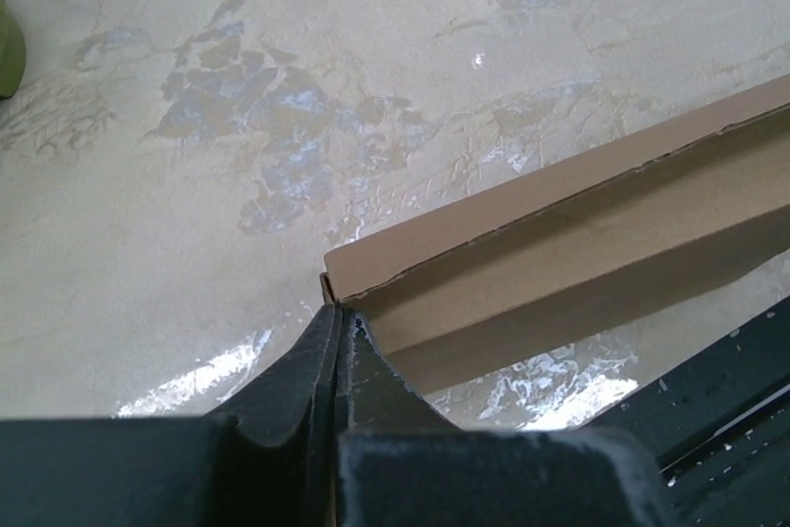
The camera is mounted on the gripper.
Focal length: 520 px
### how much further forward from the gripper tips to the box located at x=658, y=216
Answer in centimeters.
2.4cm

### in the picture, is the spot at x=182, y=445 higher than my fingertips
no

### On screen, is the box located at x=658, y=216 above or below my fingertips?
above

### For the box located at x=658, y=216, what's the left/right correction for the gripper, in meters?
right 0.092m

